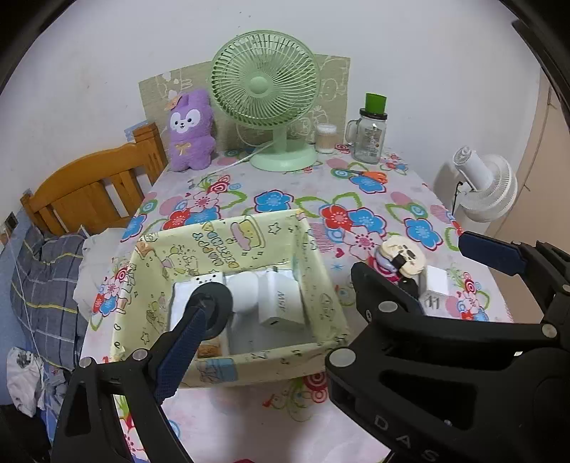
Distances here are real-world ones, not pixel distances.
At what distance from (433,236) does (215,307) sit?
378 millimetres

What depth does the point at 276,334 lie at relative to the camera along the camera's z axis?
0.768 ft

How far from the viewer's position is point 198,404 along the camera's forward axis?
0.181 metres

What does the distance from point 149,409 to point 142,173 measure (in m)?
0.767

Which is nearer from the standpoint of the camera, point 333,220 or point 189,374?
point 189,374

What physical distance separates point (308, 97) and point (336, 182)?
0.193 meters

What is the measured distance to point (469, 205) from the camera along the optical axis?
57.9 centimetres

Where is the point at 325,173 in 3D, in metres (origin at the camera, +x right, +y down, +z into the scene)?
(0.088, -0.173, 0.479)

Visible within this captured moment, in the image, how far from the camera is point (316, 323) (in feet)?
0.664

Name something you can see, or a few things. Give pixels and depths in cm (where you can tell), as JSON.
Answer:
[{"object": "pale yellow cartoon-print fabric box", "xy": [249, 231], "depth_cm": 23.8}, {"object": "swab tub", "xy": [326, 136], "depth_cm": 52.6}, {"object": "white cube", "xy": [435, 283], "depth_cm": 24.9}, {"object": "cream round charm", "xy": [403, 254], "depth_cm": 29.0}, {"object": "white fan", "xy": [488, 185]}, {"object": "white charger", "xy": [281, 303], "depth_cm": 21.7}]

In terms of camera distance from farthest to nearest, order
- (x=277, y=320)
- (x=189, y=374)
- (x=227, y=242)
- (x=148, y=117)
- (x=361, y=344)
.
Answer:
(x=148, y=117) > (x=227, y=242) > (x=277, y=320) > (x=189, y=374) > (x=361, y=344)

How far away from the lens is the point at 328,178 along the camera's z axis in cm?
46.6

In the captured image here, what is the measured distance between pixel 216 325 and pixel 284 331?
0.074m

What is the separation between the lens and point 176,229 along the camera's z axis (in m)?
0.221

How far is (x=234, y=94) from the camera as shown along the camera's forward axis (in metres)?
0.327

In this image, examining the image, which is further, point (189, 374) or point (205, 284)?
point (205, 284)

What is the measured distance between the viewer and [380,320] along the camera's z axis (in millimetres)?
64

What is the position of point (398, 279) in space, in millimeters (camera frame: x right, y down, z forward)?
(161, 44, 285)
